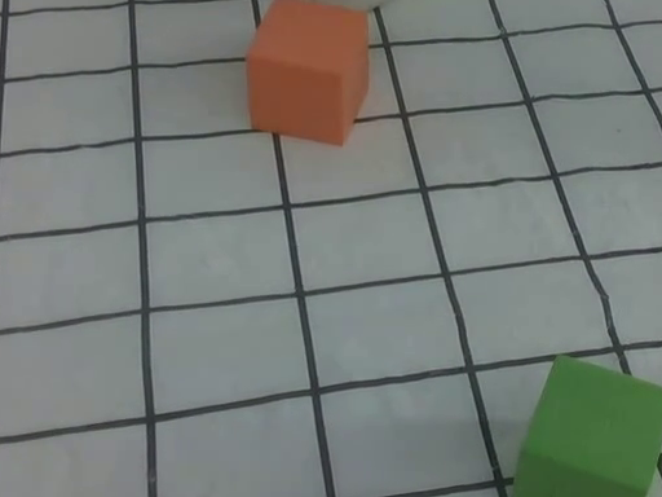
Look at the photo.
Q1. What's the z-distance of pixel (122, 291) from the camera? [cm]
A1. 39 cm

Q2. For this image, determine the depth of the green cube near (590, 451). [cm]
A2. 30 cm

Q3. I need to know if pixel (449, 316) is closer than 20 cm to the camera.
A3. No

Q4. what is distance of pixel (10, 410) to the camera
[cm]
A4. 36 cm

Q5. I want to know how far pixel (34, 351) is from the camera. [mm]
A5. 371 mm

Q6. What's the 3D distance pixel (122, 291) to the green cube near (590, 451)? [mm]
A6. 165 mm

